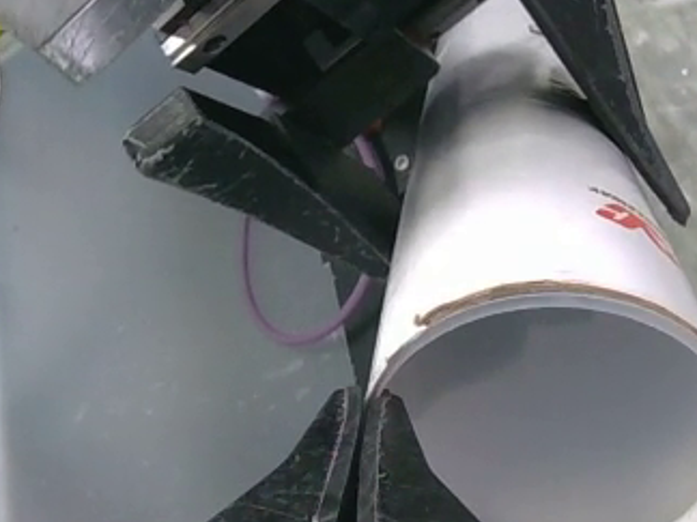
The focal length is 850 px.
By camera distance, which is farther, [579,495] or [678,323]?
[579,495]

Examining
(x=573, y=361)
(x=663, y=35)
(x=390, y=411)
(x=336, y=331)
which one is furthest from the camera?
(x=336, y=331)

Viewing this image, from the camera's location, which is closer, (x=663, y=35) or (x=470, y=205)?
(x=470, y=205)

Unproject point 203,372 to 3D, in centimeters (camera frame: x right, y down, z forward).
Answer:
(-10.0, 7.8, 59.2)

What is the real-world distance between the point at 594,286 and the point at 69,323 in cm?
63.0

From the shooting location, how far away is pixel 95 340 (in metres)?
0.675

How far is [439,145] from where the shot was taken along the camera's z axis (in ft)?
0.717

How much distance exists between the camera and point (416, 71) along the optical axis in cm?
24.7

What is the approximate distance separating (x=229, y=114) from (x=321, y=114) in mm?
44

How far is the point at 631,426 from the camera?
0.156 metres

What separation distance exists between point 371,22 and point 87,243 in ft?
1.792

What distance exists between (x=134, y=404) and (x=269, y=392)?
135 millimetres

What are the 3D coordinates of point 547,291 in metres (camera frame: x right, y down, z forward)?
(0.032, 0.005, 0.132)

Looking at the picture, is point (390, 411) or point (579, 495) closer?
point (390, 411)

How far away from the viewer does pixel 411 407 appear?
157mm

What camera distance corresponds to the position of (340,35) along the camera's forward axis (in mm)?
228

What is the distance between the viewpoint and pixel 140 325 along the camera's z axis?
2.118 ft

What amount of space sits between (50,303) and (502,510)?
2.058 feet

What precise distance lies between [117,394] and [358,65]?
1.548 feet

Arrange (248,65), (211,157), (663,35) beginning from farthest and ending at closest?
(663,35)
(248,65)
(211,157)

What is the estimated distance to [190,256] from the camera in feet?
2.072

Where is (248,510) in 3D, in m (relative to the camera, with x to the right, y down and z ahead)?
(-0.011, 0.027, 0.092)

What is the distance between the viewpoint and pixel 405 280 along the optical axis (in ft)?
0.535
